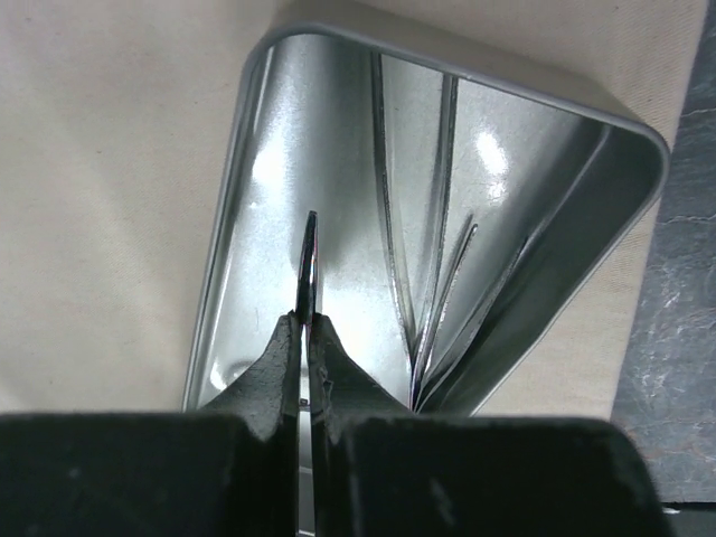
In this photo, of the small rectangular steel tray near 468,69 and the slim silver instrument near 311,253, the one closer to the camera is the small rectangular steel tray.
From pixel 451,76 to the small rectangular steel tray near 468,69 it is 1.1 cm.
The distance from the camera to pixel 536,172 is 13.2 cm.
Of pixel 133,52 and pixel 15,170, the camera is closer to pixel 133,52.
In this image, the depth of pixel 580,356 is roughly 17.3 cm.
